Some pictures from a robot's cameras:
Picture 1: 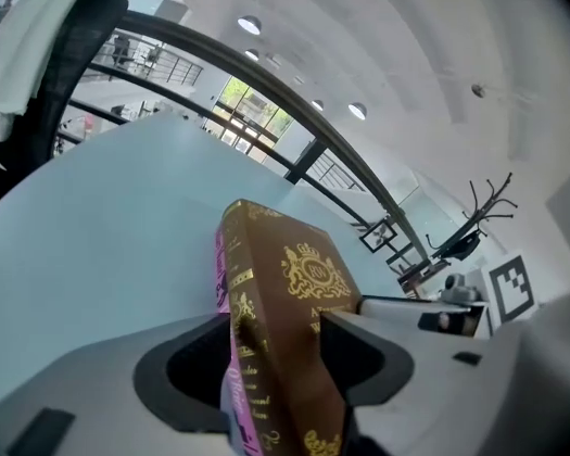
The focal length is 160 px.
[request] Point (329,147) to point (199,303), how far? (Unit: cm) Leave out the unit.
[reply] 73.6
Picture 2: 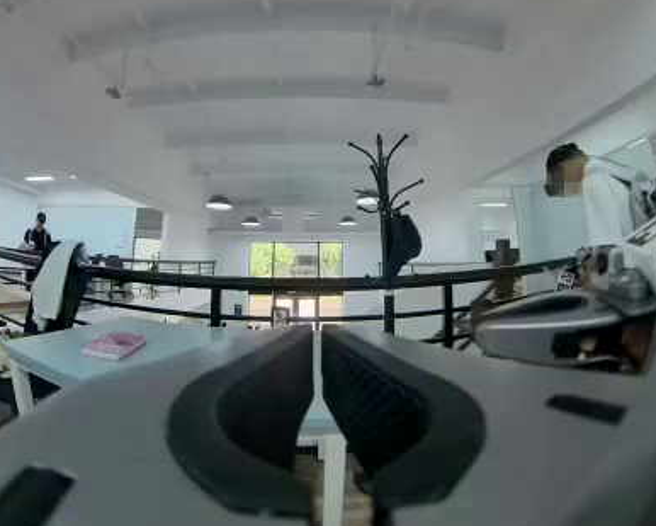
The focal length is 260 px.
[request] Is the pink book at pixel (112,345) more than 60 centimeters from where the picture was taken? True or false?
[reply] true
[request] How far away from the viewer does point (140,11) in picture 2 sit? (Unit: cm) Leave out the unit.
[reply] 147.9
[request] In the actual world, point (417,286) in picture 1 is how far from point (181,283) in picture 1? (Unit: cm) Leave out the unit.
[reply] 180.9
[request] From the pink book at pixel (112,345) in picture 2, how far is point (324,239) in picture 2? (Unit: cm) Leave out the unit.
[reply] 674.5
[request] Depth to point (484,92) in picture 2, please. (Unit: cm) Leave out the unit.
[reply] 287.9
